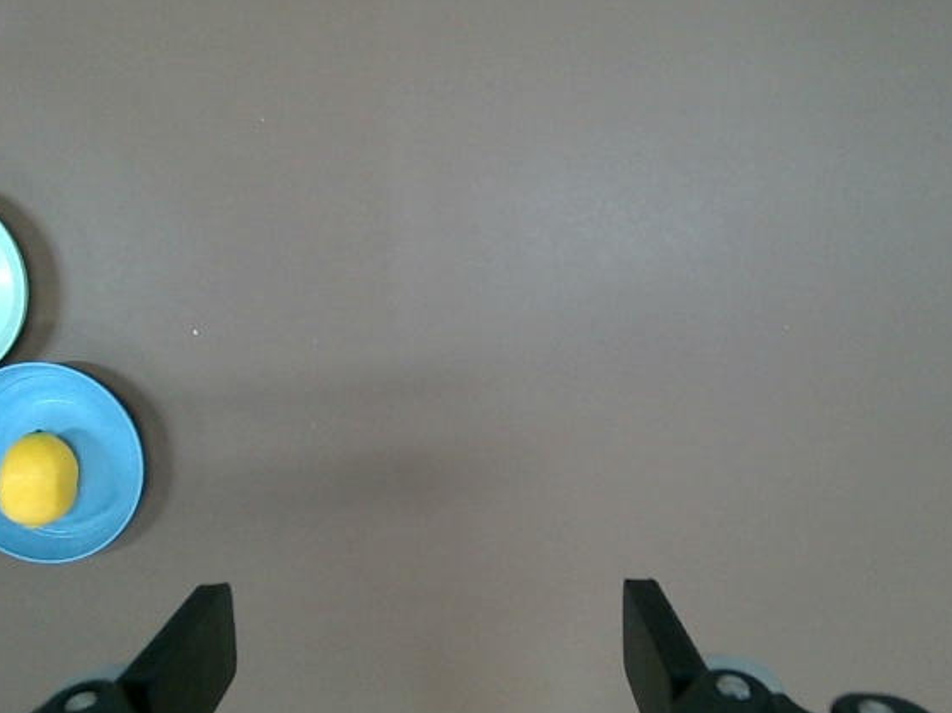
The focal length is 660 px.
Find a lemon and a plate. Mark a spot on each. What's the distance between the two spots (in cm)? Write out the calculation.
Lemon: at (38, 470), depth ≈ 59.5 cm
Plate: at (28, 397), depth ≈ 64.0 cm
Offset across the image ≈ 7.5 cm
Depth offset = 64.0 − 59.5 = 4.5 cm
Total distance = √(offset across the image² + depth offset²) = √(7.5² + 4.5²) = 8.7 cm
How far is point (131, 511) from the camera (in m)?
0.635
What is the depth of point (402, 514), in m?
0.645
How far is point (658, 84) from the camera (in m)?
0.586
